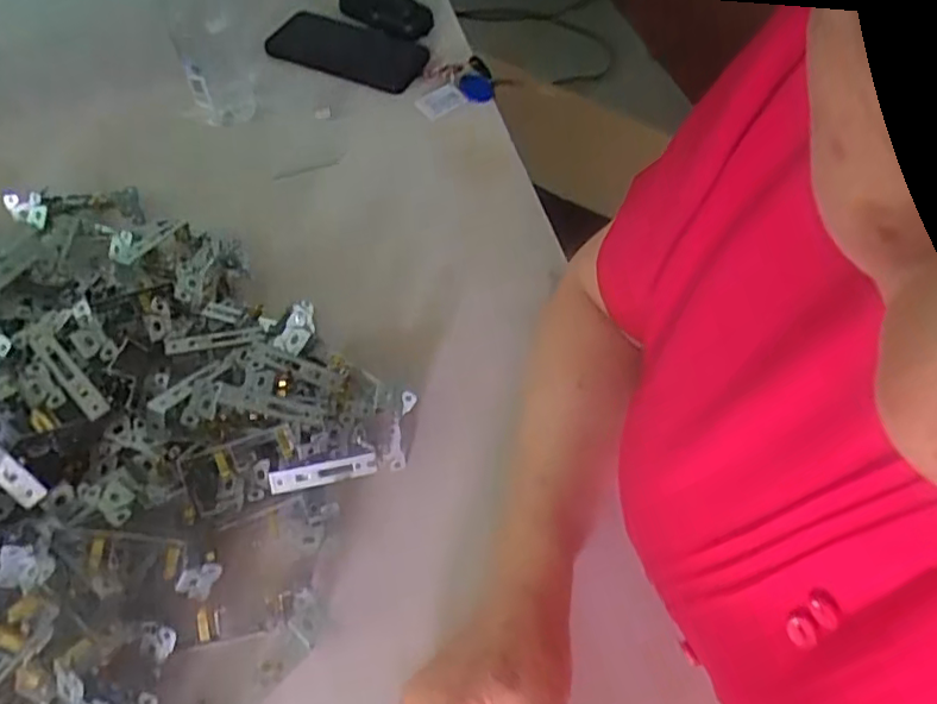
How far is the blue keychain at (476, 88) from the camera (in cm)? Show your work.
Edge pixels: (458, 88), (494, 88)
Real size ≈ 3.8 cm
Size in the image = 494 - 458 = 36 px
Focal length ≈ 680 px
Depth = focal length × real size / size in the image = 680 × 3.8 / 36 = 71.8 cm
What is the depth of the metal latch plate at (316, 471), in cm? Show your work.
Edge pixels: (269, 484), (377, 462)
Real size ≈ 7.1 cm
Size in the image = √((377 - 269)² + (484 - 462)²) = 110 px
Depth = focal length × real size / size in the image = 680 × 7.1 / 110 = 43.9 cm
